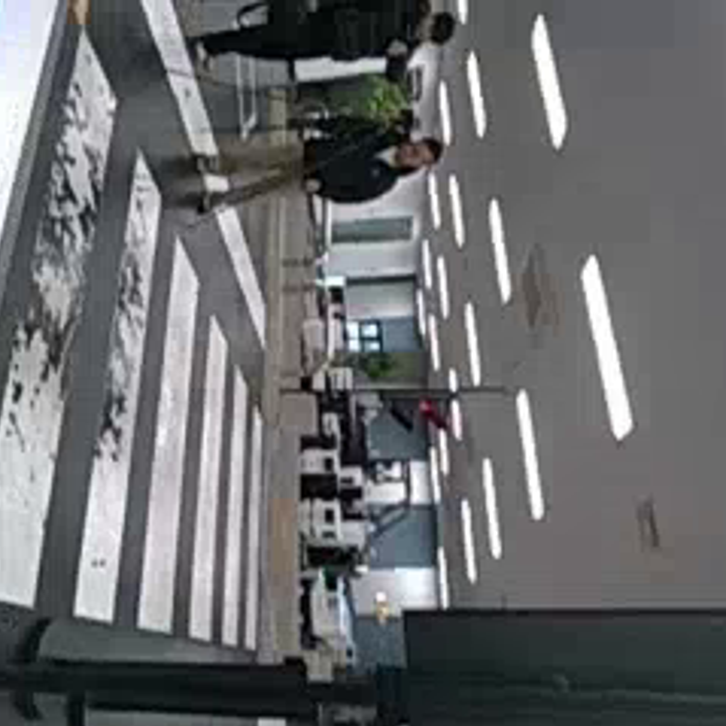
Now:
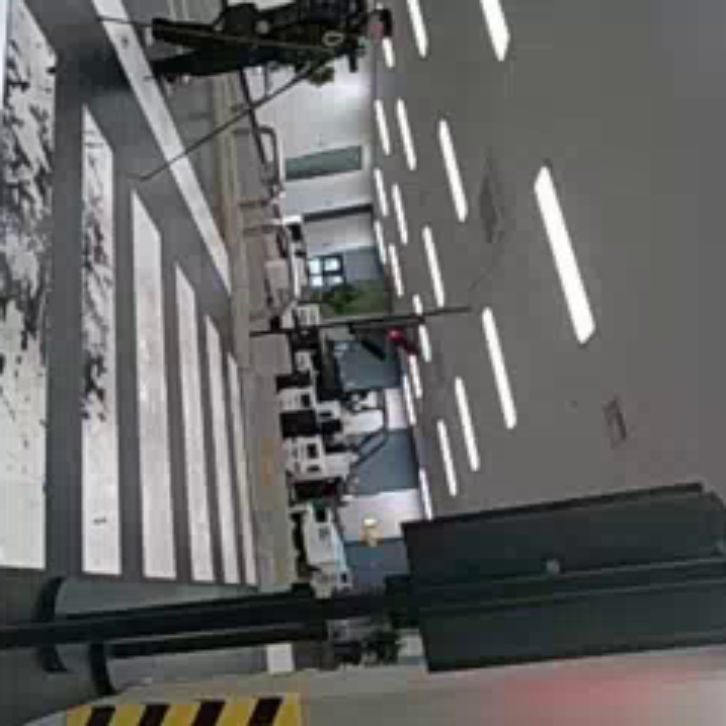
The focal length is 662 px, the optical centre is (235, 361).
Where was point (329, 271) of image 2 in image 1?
[367, 337]
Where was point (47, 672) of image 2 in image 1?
[22, 718]
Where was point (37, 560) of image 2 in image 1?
[27, 597]
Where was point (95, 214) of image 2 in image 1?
[136, 255]
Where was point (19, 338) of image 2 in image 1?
[40, 369]
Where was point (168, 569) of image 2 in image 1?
[163, 622]
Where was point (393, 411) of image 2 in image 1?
[417, 485]
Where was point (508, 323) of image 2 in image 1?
[544, 409]
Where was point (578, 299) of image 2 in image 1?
[618, 394]
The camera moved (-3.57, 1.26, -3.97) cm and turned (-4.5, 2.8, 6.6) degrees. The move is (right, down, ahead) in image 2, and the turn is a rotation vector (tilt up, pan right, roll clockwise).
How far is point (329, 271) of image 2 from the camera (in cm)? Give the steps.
Match in image 1: (367, 337)
Lens distortion: small
With the camera's turn undone = (367, 337) rotated by (4.5, -2.8, -6.6) degrees = (328, 272)
Parallax in x = 328 - 329 = -1 px, too small to triangulate
Estimated depth ≈ 888.6 cm
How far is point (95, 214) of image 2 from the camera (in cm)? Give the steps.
Match in image 1: (136, 255)
Lens distortion: small
With the camera's turn undone = (136, 255) rotated by (4.5, -2.8, -6.6) degrees = (86, 214)
Parallax in x = 86 - 95 = -9 px, too small to triangulate
Estimated depth ≈ 325.5 cm
